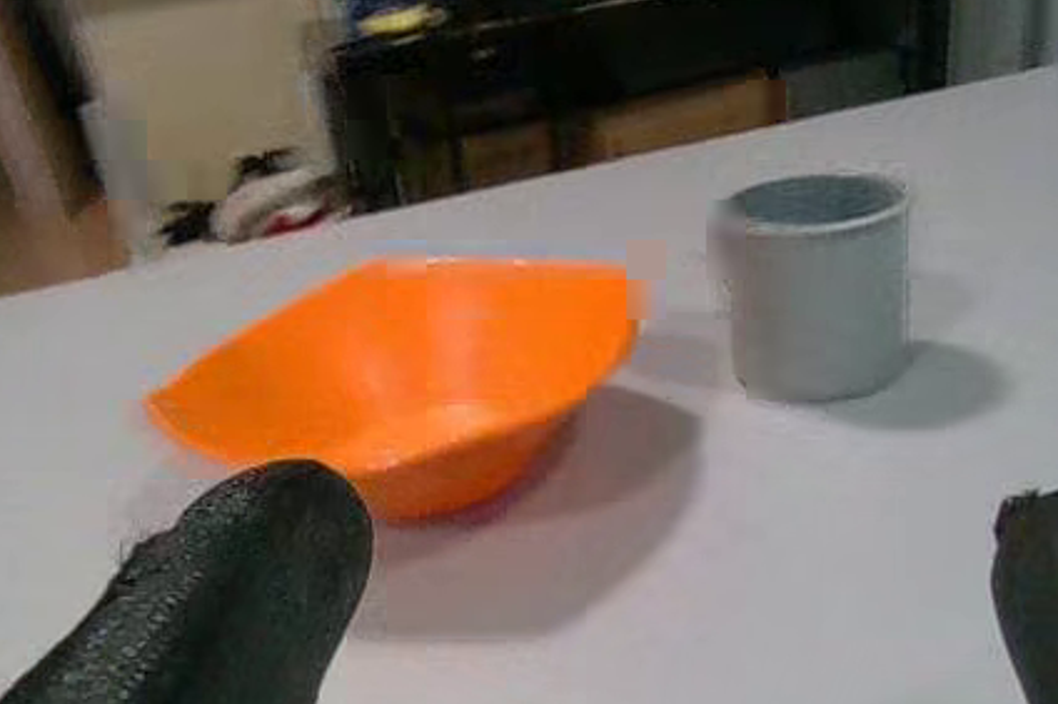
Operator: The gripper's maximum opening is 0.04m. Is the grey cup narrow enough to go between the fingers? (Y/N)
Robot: N
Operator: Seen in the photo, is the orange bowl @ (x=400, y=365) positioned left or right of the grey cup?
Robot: left
